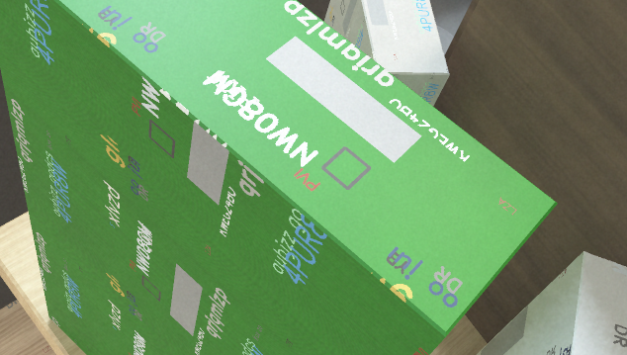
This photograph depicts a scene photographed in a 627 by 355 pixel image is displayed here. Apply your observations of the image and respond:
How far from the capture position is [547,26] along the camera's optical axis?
0.396 meters

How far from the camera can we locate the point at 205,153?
0.772 feet

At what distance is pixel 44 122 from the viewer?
30.7 cm

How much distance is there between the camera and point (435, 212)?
22.7cm

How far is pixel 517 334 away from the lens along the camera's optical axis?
44.9cm

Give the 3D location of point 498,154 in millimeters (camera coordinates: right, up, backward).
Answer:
(102, 13, -464)

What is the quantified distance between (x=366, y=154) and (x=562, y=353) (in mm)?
194

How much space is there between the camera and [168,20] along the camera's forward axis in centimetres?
24.4

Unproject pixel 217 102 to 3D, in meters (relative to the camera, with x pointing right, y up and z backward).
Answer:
(-0.027, 0.021, -0.232)

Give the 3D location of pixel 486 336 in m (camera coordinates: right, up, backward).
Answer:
(0.113, -0.105, -0.551)

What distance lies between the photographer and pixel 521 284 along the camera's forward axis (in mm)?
495

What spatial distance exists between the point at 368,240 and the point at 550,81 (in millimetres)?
225

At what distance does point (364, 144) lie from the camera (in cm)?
23.4

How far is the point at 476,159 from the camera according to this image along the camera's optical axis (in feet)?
0.783
